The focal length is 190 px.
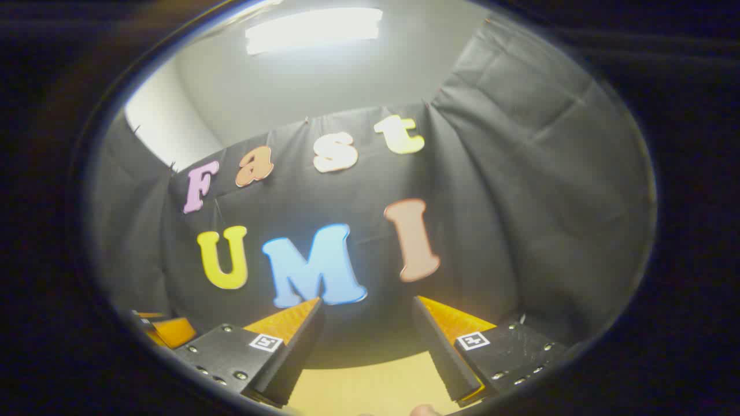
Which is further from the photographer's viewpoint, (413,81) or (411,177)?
(413,81)

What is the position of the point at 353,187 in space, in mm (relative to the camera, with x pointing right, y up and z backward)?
(-45, 74, -477)

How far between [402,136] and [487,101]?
30.3cm

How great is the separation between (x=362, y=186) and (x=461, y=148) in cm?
31.6

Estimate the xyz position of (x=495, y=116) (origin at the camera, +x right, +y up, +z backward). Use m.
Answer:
(0.335, 0.293, -0.348)

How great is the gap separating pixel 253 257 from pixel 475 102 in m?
0.82

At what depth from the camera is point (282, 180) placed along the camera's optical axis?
0.50m

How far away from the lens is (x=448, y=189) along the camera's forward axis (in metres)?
0.44

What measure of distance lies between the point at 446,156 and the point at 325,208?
366 mm

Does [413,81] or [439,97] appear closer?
[439,97]

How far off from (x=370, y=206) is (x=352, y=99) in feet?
2.61

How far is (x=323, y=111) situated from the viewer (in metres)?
0.91

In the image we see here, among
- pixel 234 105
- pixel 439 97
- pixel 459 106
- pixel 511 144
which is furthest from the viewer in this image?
pixel 234 105

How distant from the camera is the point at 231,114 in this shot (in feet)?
2.24

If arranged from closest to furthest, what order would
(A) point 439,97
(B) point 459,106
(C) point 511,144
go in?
(C) point 511,144 → (B) point 459,106 → (A) point 439,97

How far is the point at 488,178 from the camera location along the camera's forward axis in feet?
1.31

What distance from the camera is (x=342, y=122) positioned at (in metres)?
0.58

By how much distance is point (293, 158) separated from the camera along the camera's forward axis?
53.3 cm

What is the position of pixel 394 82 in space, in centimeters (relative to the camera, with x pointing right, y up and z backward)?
(12.6, 78.3, -74.6)

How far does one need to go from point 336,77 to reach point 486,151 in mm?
860

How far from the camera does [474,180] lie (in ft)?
1.38

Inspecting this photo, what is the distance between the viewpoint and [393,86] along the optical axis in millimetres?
768

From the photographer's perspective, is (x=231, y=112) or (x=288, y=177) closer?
(x=288, y=177)
